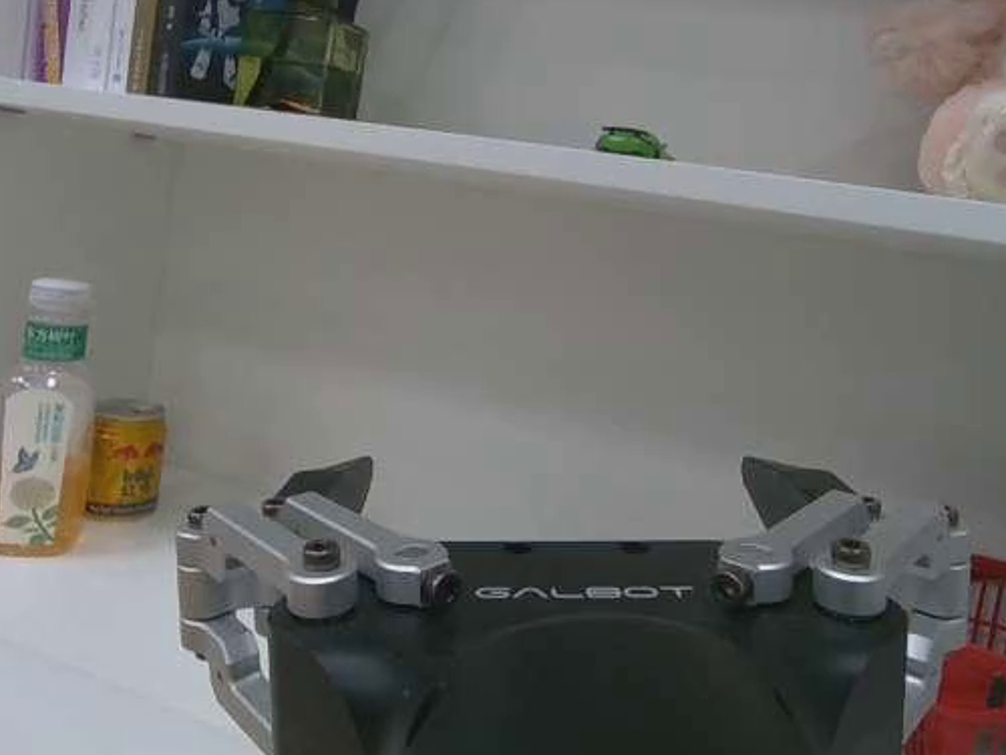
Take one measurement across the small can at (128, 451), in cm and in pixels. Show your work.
Real size ≈ 9.3 cm
Endpoints: (123, 514), (132, 402)
Size in the image = √((132 − 123)² + (514 − 402)²) = 112 px
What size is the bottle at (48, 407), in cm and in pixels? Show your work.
Real size ≈ 20.4 cm
Endpoints: (30, 557), (64, 281)
Size in the image = √((64 − 30)² + (557 − 281)²) = 278 px
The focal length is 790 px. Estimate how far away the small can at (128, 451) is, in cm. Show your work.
Distance from the camera = focal length × real size ÷ size in the image = 790 × 9.3 ÷ 112 = 65.6 cm
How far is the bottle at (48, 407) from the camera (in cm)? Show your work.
Distance from the camera = focal length × real size ÷ size in the image = 790 × 20.4 ÷ 278 = 58.0 cm
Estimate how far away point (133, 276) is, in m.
0.77
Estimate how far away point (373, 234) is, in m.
0.73
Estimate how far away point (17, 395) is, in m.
0.56
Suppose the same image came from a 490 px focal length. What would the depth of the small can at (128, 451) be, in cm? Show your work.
Distance from the camera = focal length × real size ÷ size in the image = 490 × 9.3 ÷ 112 = 40.7 cm
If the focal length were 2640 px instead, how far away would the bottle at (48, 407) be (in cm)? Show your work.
Distance from the camera = focal length × real size ÷ size in the image = 2640 × 20.4 ÷ 278 = 193.7 cm
